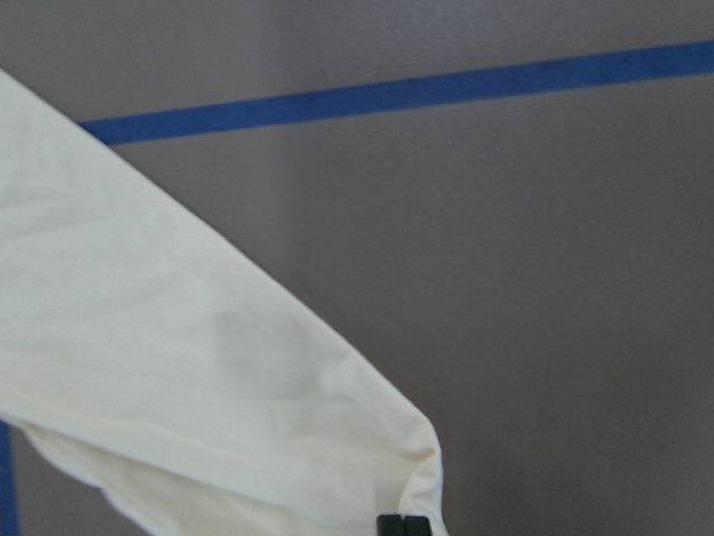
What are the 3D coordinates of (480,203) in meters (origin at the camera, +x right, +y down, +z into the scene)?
(0.047, -0.024, 0.199)

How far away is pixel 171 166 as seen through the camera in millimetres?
225

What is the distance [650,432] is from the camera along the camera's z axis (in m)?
0.19

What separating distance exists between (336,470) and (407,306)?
7.0 cm

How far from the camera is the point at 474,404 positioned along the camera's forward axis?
7.92 inches

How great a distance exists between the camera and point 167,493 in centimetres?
21.7

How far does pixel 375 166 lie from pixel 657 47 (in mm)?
109

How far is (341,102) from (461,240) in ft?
0.24

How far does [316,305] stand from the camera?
0.699 ft

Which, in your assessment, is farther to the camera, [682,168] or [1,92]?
[1,92]

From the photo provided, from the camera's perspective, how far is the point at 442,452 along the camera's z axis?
204mm

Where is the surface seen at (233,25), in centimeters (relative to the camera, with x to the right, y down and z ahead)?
(-5.3, -10.2, 21.8)

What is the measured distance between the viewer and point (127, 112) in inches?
9.02

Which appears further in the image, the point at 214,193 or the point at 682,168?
the point at 214,193

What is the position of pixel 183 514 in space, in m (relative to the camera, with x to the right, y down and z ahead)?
(-0.073, 0.103, 0.215)

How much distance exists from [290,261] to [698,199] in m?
0.15

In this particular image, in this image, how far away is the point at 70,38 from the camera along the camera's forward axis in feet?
0.77

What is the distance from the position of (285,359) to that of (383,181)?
0.269ft

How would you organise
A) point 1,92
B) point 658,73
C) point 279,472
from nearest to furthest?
point 658,73, point 279,472, point 1,92

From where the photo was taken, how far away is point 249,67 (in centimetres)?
21.7

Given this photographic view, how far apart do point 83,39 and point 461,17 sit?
16.9cm

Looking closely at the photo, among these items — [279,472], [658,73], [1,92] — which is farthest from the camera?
[1,92]

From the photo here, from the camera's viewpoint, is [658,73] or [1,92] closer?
[658,73]
